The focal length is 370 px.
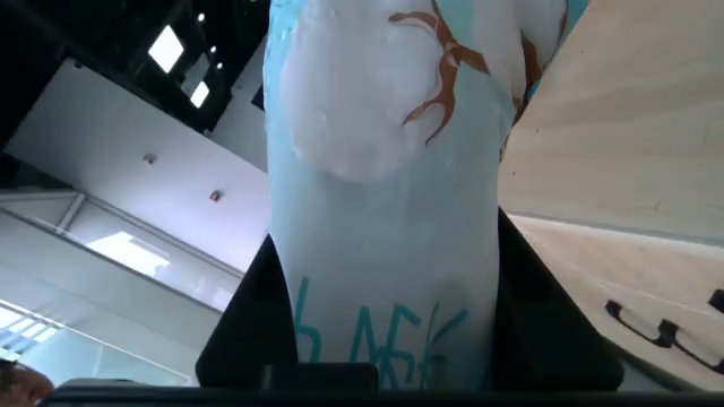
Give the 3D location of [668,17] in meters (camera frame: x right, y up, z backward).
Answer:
(0.239, 0.144, -0.283)

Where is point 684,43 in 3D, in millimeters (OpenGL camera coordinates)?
(229, 112, -257)

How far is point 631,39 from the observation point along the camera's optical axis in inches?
12.04

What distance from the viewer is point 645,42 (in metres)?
0.29

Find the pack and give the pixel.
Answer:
(389, 193)

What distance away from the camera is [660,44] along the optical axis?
276mm

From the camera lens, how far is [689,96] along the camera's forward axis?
0.769 ft

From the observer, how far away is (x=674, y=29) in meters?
0.27

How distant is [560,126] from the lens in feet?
1.13

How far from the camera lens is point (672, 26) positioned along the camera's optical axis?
0.902 feet

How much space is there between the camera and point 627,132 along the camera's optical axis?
270mm
